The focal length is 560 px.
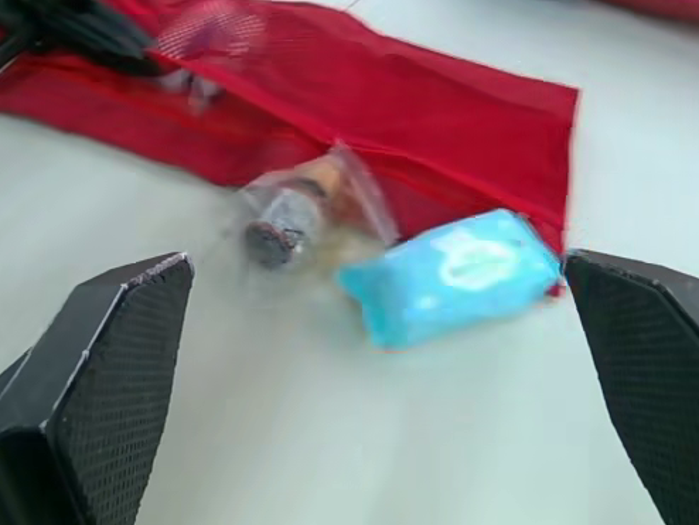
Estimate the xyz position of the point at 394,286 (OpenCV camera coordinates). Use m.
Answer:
(0.018, 0.009, 0.225)

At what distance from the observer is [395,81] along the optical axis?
0.35 metres

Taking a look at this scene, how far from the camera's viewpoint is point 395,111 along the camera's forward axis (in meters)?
0.33

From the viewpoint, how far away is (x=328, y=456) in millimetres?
205

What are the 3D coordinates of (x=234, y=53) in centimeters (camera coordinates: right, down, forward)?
(-7.1, -12.9, 33.1)

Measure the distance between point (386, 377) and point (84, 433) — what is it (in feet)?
0.57

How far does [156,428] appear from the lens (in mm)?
81

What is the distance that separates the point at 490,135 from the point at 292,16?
0.16m

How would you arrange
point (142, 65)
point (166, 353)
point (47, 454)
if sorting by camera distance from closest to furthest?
point (47, 454) < point (166, 353) < point (142, 65)

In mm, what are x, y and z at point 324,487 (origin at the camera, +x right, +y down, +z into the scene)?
(-9, 80, 198)

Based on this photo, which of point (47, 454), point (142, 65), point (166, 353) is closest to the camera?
point (47, 454)

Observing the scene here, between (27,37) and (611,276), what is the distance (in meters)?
0.34

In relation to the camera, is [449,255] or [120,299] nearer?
[120,299]

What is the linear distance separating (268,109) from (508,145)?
0.14 m

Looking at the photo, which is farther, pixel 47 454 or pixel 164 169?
pixel 164 169

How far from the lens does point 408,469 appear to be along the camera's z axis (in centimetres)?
20.5

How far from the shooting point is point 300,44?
1.147 ft

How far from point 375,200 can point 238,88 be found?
4.39 inches

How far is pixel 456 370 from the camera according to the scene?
0.762 ft

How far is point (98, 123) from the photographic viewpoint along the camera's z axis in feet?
0.96

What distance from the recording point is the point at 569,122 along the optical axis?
1.132ft

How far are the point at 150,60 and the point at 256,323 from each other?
0.606 ft

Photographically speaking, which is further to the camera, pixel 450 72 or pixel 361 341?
pixel 450 72
